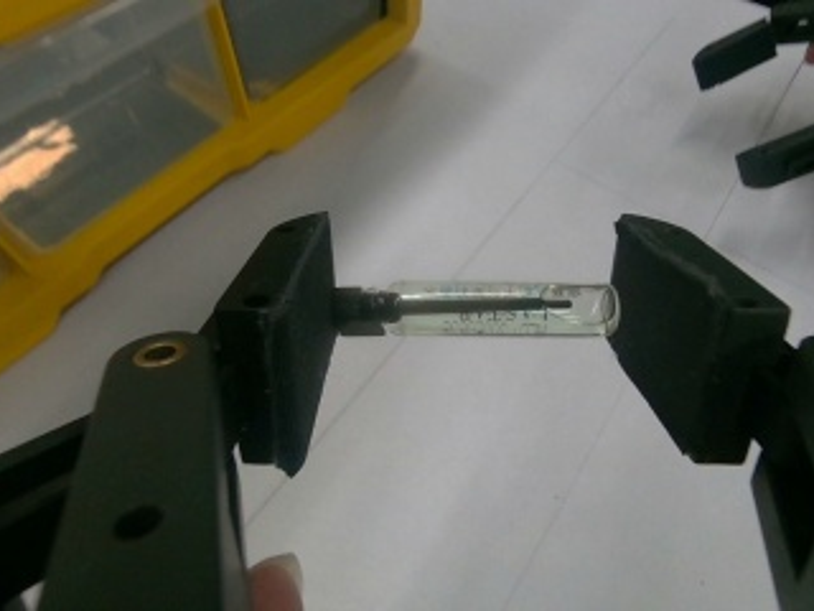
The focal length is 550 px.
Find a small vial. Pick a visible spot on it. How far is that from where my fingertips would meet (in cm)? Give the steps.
Where the fingertips would meet: pixel (462, 281), depth ≈ 10.8 cm
Small vial: pixel (423, 309), depth ≈ 9.2 cm
Ahead = object depth − fingertip depth = 9.2 − 10.8 = -1.6 cm
Right of the fingertips ≈ -0.7 cm
Down from the fingertips ≈ 0.5 cm
Distance = √(ahead² + right² + down²) = √((-1.6)² + (-0.7)² + 0.5²) = 1.8 cm
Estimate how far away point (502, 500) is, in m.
0.214
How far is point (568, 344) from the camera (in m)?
0.253
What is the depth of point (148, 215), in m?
0.252
